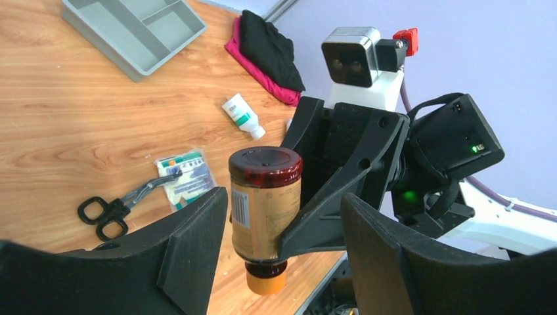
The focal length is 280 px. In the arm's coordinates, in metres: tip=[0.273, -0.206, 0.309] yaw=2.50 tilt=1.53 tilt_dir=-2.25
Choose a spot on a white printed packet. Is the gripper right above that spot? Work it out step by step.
White printed packet: at (196, 182)
Going straight down, the gripper lands at: (262, 205)
Offset right in the image: about 0.080 m (as if seen from straight overhead; perspective puts the point's pixel left of the landing spot)
Offset up in the image: about 0.172 m
Image right, in the arm's axes = (cos(yaw), sin(yaw)) = (cos(2.50), sin(2.50)) = (-0.801, 0.598)
Image up, in the arm's axes = (-sin(yaw), cos(yaw)) = (-0.598, -0.801)
Move = offset right * image right + offset up * image up = 0.080 * (-0.801, 0.598) + 0.172 * (-0.598, -0.801) = (-0.167, -0.090) m
Target = tip + move = (0.273, -0.206) + (-0.167, -0.090) = (0.106, -0.296) m
Length of the move = sqrt((-0.167)^2 + (-0.090)^2) = 0.190 m
Lined up (within 0.02 m)? 0.190 >= 0.02, so no
